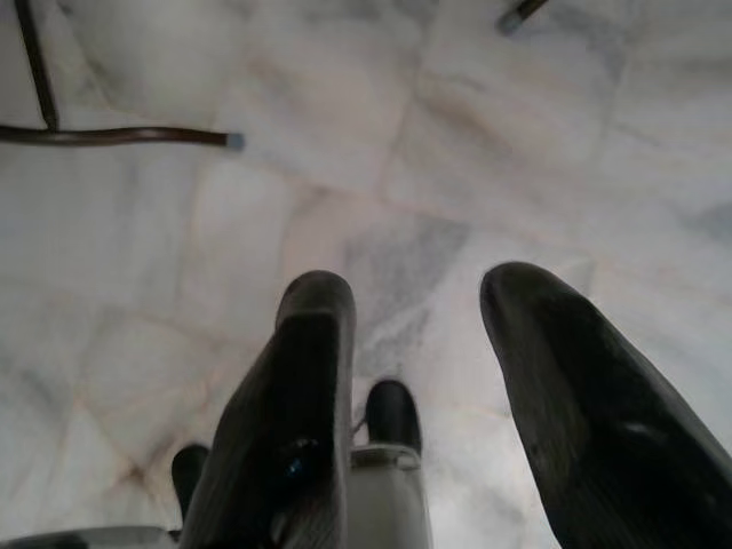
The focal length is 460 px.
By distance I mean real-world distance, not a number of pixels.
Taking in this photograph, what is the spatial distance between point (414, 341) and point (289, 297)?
568 millimetres

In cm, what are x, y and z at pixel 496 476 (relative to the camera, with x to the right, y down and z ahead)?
(17.4, 27.8, 62.3)

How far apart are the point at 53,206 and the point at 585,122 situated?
2.699 ft

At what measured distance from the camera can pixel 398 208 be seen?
0.660 m

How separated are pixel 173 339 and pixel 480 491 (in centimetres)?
48.2

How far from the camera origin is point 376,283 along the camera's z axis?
65.4 centimetres

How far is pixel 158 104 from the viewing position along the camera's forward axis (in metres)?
0.746

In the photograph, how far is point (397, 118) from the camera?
671 mm

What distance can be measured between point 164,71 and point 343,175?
0.377 meters

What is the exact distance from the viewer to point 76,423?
666 mm

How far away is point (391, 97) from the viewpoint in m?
0.674

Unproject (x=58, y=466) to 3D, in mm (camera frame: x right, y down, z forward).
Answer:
(-449, 282, 663)

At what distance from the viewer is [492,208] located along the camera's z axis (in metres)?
0.652

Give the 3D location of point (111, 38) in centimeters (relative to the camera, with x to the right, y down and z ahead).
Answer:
(-45.8, -41.6, 81.3)

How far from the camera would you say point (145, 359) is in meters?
0.666

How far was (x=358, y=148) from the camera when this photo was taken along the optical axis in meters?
0.671

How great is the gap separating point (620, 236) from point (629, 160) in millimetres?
109

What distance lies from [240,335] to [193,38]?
510 millimetres
